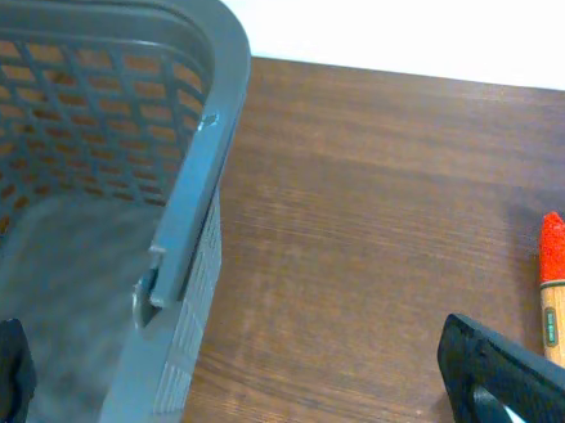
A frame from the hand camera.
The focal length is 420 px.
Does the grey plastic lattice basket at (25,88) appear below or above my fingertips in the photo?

above

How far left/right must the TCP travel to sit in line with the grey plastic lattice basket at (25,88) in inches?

left by 6.4 inches

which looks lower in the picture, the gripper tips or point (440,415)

point (440,415)

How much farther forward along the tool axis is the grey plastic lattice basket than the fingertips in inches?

9.8 inches

